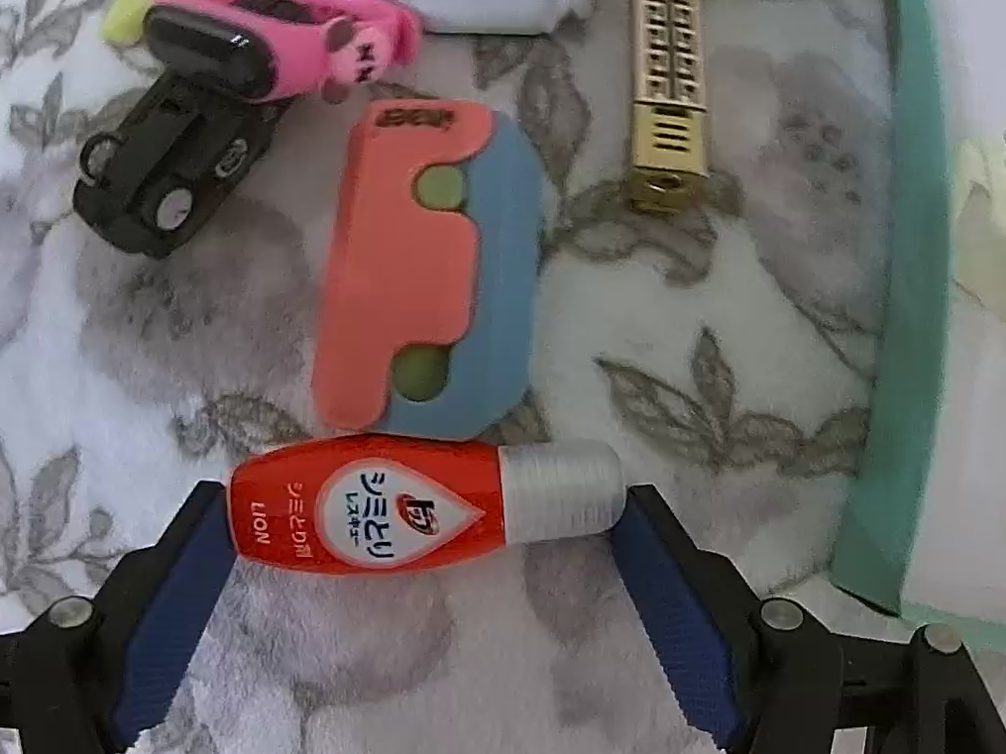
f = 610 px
### In the robot's view, is the orange-and-blue case near (428, 262) narrower than 8 centimetres?
A: No
B: Yes
B

### The green-rimmed tray near (904, 182) is fixed in place; which horizontal direction should the red stain-remover bottle be shifted to reach it?
A: right
B: left
A

### In the photo, does the black toy car lie right or left of the gold patterned lighter?
A: right
B: left
B

### Which way, up or down in the image, would the red stain-remover bottle have to slide to end up at the orange-and-blue case near (428, 262)?
A: up
B: down
A

### In the image, does the pink watch appear up or down from the black toy car?
A: up
B: down
A

